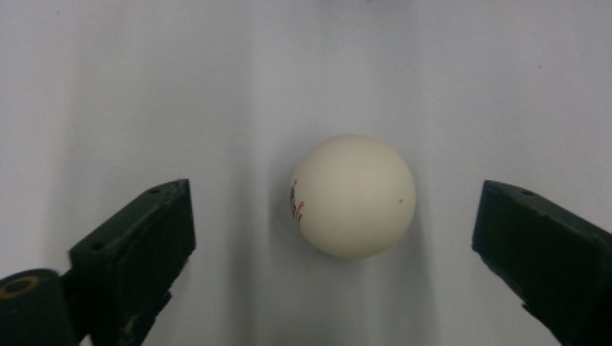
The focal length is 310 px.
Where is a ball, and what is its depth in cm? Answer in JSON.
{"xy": [352, 196], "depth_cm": 9.0}
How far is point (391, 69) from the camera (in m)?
0.134
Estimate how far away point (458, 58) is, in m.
0.134
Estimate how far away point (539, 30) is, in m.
0.135
